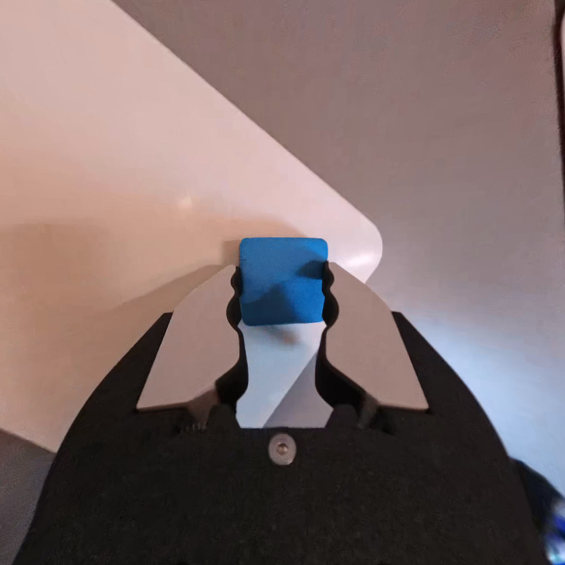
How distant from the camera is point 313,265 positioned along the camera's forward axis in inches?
5.32

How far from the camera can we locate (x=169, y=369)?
0.231 ft

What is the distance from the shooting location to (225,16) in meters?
0.14

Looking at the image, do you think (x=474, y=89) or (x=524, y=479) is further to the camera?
(x=524, y=479)

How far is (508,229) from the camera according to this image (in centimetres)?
18.3

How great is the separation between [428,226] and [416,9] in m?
0.14

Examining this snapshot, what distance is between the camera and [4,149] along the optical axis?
0.409 feet

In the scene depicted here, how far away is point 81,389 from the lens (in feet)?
0.46

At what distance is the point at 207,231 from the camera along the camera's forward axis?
0.478 feet

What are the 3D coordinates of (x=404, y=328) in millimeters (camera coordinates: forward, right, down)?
(85, 44, 16)

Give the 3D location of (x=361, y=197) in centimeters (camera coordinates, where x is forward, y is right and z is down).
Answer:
(16.1, 5.4, -5.8)

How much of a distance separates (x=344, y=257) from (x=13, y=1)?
222 millimetres

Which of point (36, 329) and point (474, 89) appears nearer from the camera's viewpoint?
point (36, 329)

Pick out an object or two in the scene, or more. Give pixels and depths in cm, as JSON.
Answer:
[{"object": "blue foam eraser block", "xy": [281, 281], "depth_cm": 13.2}, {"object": "whiteboard", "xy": [122, 152], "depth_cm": 13.4}]

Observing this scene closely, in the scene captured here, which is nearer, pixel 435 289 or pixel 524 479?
pixel 435 289

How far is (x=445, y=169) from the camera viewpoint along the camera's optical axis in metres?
0.17

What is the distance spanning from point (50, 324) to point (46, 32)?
15.5 cm

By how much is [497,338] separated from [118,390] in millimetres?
251
